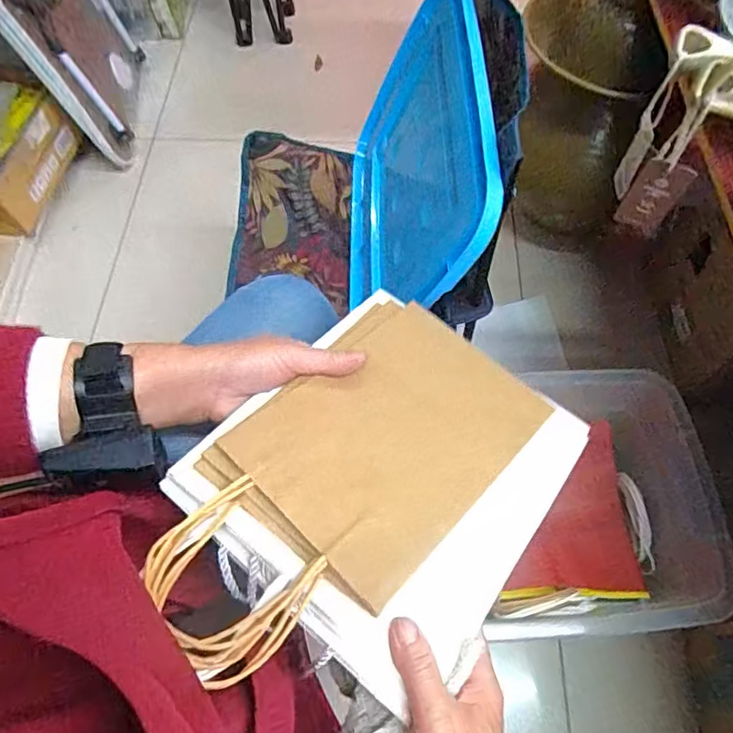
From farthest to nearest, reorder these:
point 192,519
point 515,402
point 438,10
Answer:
point 438,10
point 515,402
point 192,519

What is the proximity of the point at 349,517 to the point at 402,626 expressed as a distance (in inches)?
2.77

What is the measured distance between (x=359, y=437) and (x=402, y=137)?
491mm

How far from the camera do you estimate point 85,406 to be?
37.4 centimetres

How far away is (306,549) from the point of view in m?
0.335

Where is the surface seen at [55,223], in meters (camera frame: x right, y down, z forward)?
(-0.661, -0.305, 1.194)

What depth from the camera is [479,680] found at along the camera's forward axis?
0.326m

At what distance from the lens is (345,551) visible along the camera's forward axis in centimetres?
33.1

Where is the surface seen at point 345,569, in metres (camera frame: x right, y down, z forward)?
(-0.012, 0.121, 0.327)

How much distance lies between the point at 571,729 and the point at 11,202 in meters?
1.260

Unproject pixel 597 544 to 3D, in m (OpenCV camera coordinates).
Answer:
(0.324, 0.250, 0.759)

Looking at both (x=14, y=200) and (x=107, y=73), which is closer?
(x=14, y=200)

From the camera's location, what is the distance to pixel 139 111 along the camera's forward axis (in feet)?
4.486

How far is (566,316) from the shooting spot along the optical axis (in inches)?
42.88

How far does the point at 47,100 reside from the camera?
112.7 cm

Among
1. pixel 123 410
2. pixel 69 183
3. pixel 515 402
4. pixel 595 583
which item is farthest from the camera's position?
pixel 69 183

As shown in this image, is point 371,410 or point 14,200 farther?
point 14,200

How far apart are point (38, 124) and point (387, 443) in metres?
1.025

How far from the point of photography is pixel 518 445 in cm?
39.8

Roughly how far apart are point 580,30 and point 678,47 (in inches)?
19.79

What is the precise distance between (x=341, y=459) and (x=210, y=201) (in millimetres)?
1045

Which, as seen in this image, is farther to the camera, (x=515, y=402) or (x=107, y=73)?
(x=107, y=73)

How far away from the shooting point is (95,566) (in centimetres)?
24.1
